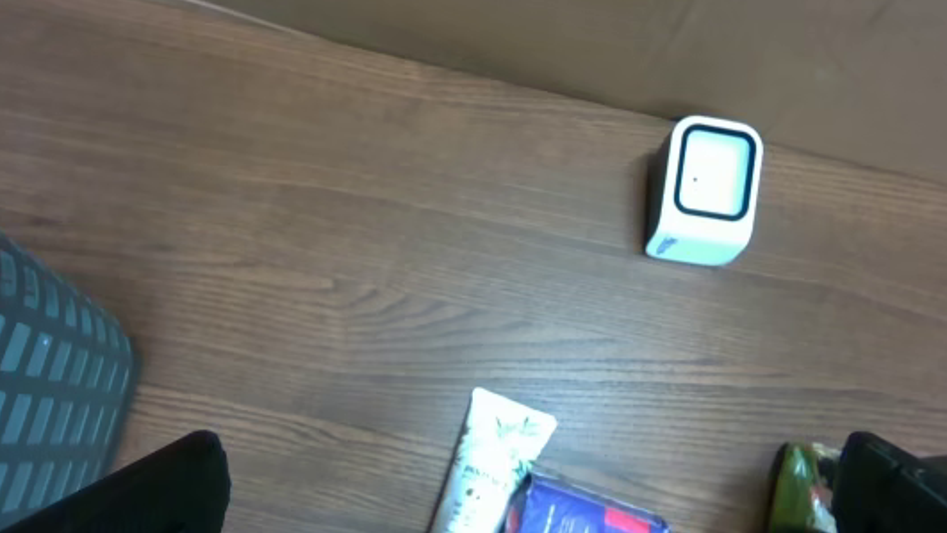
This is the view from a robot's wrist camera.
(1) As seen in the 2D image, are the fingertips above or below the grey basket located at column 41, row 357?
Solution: below
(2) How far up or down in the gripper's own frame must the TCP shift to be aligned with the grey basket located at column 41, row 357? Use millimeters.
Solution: down by 126 mm
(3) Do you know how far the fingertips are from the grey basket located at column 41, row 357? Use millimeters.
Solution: 367 mm
